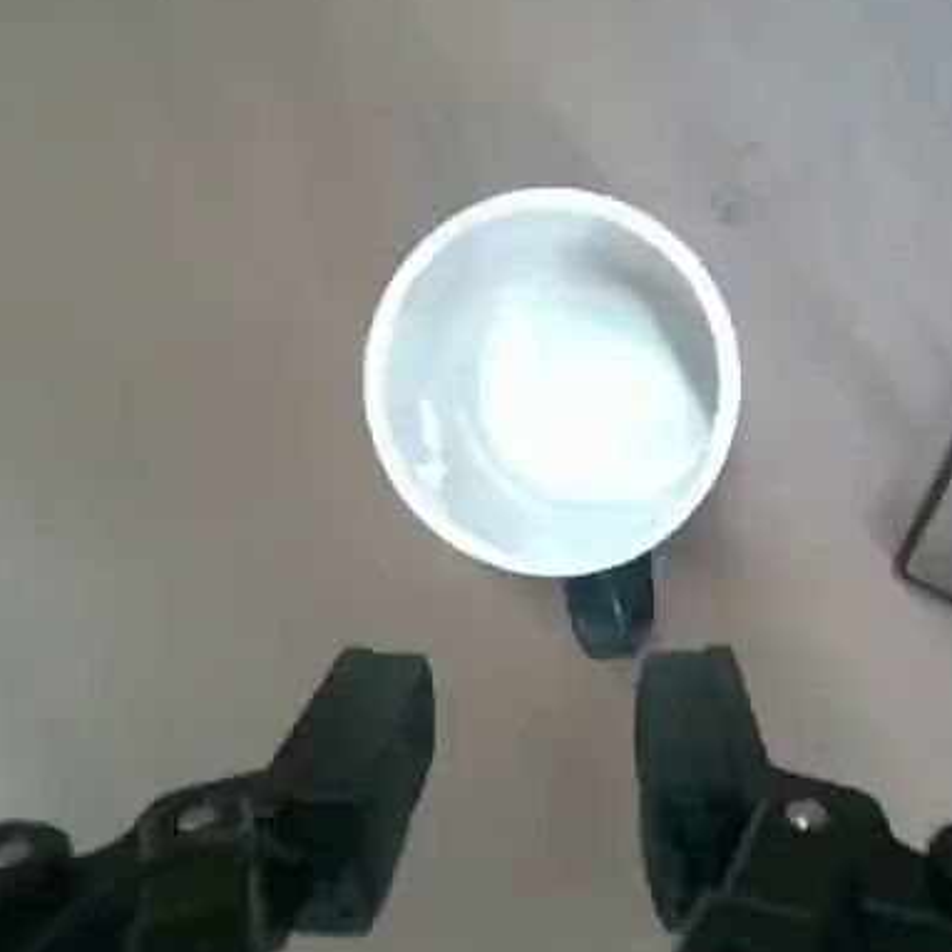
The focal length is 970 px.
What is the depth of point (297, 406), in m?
0.341
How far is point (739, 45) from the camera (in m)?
0.313
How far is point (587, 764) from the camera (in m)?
0.327
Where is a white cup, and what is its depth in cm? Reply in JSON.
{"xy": [550, 381], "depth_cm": 27.0}
